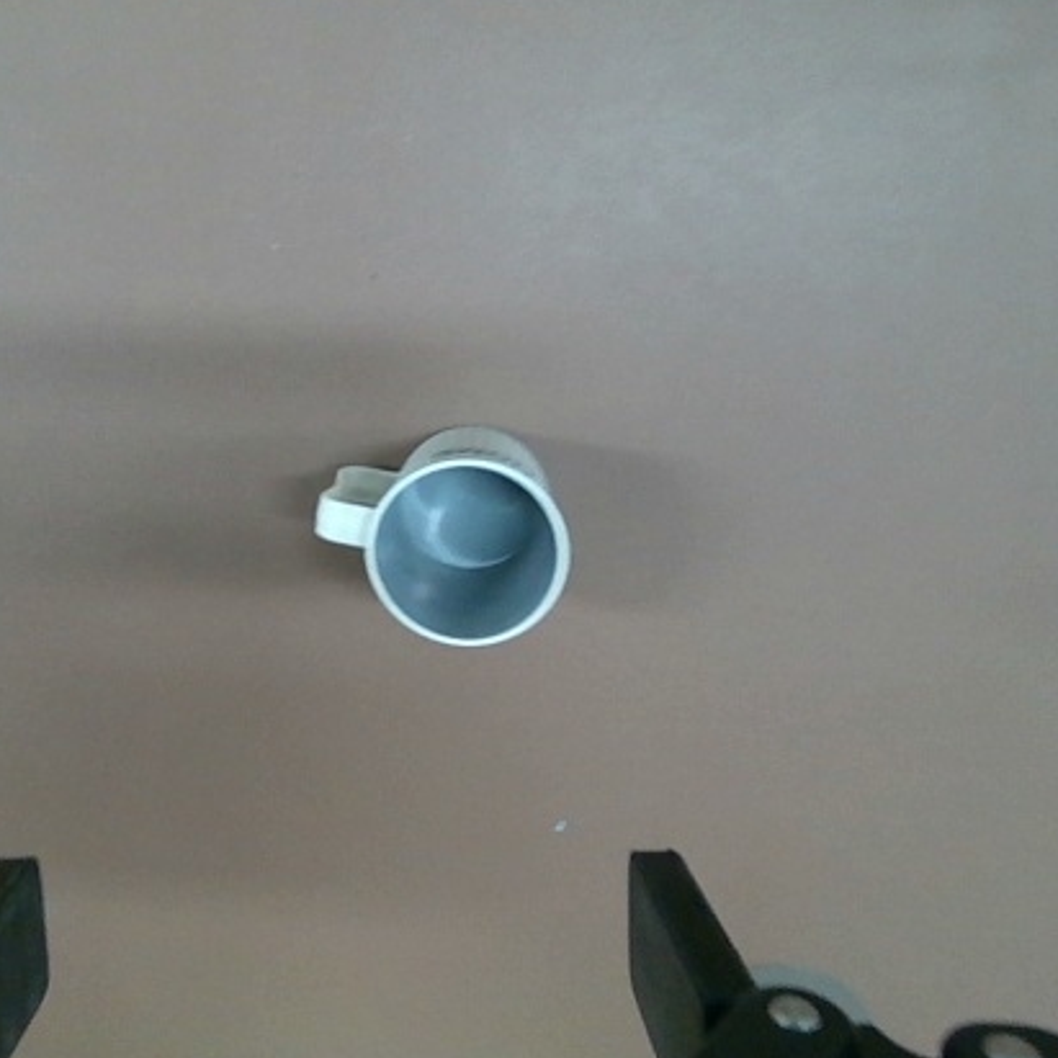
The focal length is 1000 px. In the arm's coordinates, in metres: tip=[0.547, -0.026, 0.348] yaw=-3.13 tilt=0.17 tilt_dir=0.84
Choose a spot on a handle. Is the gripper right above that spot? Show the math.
Handle: pixel (351, 500)
Where the gripper would land: (455, 464)
Error right in the picture ≈ -0.043 m
Error up in the picture ≈ -0.008 m
Picture right, in the arm's axes = (cos(yaw), sin(yaw)) = (cos(-3.13), sin(-3.13)) = (-1.000, -0.012)
Picture up, in the arm's axes = (-sin(yaw), cos(yaw)) = (0.012, -1.000)
Move = error right * picture right + error up * picture up = -0.043 * (-1.000, -0.012) + (-0.008) * (0.012, -1.000) = (0.043, 0.009) m
Target = tip + move = (0.547, -0.026) + (0.043, 0.009) = (0.590, -0.017) m
Length of the move = sqrt(0.043^2 + 0.009^2) = 0.044 m
Lined up (within 0.02 m)? 0.044 >= 0.02, so no
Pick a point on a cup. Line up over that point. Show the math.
Cup: pixel (464, 539)
Where the gripper would land: (455, 464)
Error right in the picture ≈ 0.005 m
Error up in the picture ≈ -0.038 m
Picture right, in the arm's axes = (cos(yaw), sin(yaw)) = (cos(-3.13), sin(-3.13)) = (-1.000, -0.012)
Picture up, in the arm's axes = (-sin(yaw), cos(yaw)) = (0.012, -1.000)
Move = error right * picture right + error up * picture up = 0.005 * (-1.000, -0.012) + (-0.038) * (0.012, -1.000) = (-0.005, 0.038) m
Target = tip + move = (0.547, -0.026) + (-0.005, 0.038) = (0.542, 0.012) m
Length of the move = sqrt((-0.005)^2 + 0.038^2) = 0.038 m
Lined up to begin with (within 0.02 m)? 0.038 >= 0.02, so no
